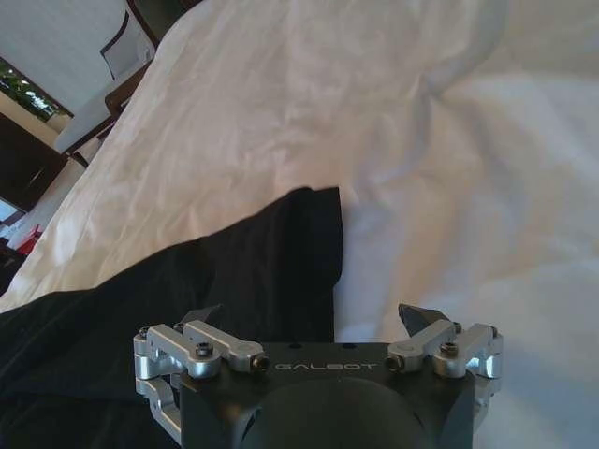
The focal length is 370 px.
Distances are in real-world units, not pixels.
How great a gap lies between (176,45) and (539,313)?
48.37 inches

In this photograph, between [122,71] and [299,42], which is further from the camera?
[122,71]

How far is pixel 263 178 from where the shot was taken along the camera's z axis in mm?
412

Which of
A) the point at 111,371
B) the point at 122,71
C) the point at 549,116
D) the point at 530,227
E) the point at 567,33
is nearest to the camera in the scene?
the point at 530,227

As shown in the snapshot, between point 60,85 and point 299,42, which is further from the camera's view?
point 60,85

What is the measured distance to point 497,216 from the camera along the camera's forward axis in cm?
22.4

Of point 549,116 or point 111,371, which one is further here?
point 111,371

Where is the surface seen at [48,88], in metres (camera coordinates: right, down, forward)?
(-2.650, -1.488, 3.892)

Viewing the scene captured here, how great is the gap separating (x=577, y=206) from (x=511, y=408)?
4.39 inches

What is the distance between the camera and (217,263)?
0.325 metres

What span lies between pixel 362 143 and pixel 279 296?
0.162 metres

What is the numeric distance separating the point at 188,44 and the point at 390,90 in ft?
2.780

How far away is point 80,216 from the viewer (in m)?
0.662

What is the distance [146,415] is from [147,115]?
0.696m

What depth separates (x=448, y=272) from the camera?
8.77 inches

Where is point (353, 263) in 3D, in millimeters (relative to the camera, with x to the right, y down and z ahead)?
(42, 26, 266)

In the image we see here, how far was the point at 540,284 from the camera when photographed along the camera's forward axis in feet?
0.616

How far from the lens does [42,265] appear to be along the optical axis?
2.210ft

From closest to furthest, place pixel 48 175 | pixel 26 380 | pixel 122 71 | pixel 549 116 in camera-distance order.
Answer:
pixel 549 116 < pixel 26 380 < pixel 122 71 < pixel 48 175

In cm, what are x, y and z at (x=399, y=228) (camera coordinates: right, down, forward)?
(7.4, 0.1, 26.0)

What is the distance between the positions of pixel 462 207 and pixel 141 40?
343.9cm

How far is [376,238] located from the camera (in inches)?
10.46

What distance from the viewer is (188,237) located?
1.401 ft
